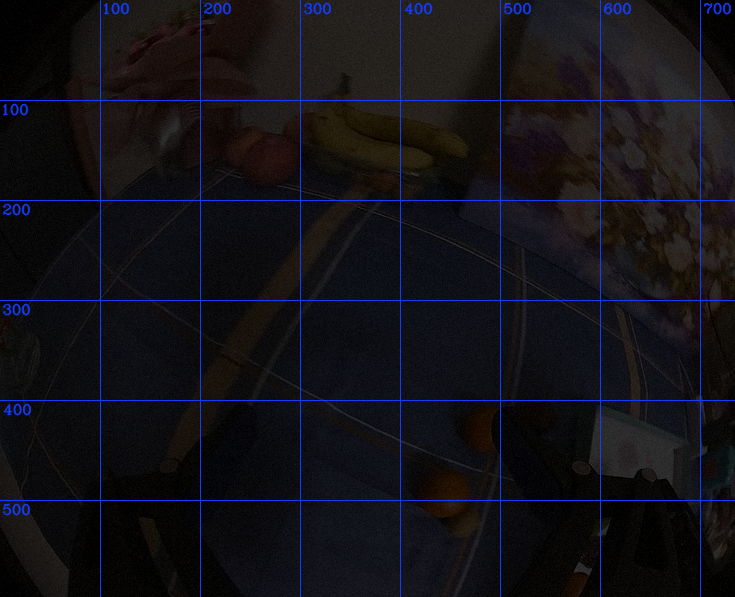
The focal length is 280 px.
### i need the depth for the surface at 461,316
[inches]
Approximately 10.1 inches.

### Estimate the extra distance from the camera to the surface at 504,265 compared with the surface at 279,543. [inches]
Approximately 6.5 inches.

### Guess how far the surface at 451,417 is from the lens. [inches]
Approximately 8.1 inches.

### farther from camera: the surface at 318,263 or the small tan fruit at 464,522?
The surface at 318,263.

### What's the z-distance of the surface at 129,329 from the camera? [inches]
Approximately 7.7 inches.

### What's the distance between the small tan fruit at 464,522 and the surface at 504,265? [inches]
Approximately 10.8 inches.

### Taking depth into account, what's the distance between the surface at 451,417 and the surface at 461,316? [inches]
Approximately 3.8 inches.

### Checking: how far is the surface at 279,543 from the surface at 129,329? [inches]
Approximately 9.0 inches.

